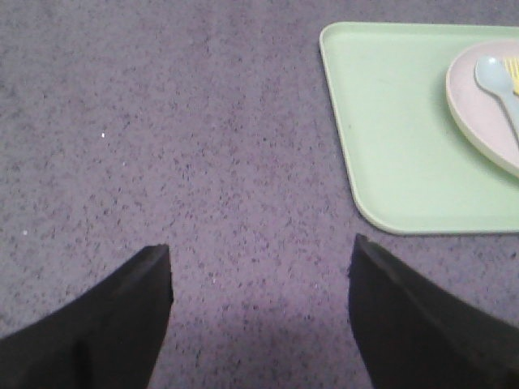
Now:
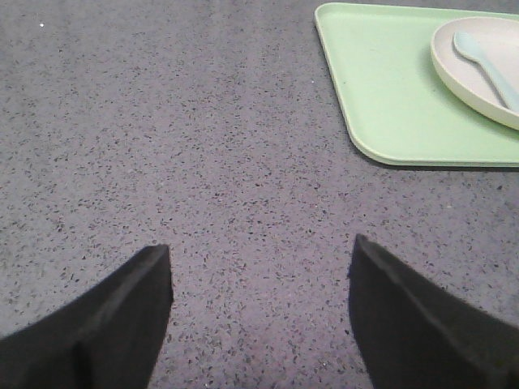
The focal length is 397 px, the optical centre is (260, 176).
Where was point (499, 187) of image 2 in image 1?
[513, 255]
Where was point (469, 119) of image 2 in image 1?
[484, 169]
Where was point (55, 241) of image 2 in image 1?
hidden
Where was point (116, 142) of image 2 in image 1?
[105, 211]
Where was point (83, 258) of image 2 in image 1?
hidden
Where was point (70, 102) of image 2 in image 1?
[58, 162]
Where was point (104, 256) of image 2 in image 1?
hidden
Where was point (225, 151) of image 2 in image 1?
[219, 219]
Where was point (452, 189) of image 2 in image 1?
[461, 258]
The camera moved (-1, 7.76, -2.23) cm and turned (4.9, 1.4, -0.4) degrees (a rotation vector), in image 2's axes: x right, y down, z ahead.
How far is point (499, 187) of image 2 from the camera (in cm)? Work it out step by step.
Same point in image 1: (513, 255)
Lens distortion: small
Corrected for the turn = (513, 255) rotated by (-4.9, -1.4, 0.4) degrees = (504, 291)
Parallax in y = 291 - 187 = 104 px
Pixels from centre = 291 - 176 = 115 px
Depth = (focal length × move down - pixels from centre × move ahead) / parallax = (397 × 7.76 - 115 × (-2.23)) / 104 = (3080.72 - (-256.45)) / 104 = 3337.17 / 104 = 32.1 cm
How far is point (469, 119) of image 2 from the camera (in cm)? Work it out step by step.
Same point in image 1: (484, 169)
Lens distortion: small
Corrected for the turn = (484, 169) rotated by (-4.9, -1.4, 0.4) degrees = (472, 204)
Parallax in y = 204 - 119 = 85 px
Pixels from centre = 204 - 176 = 28 px
Depth = (focal length × move down - pixels from centre × move ahead) / parallax = (397 × 7.76 - 28 × (-2.23)) / 85 = (3080.72 - (-62.44)) / 85 = 3143.16 / 85 = 37.0 cm
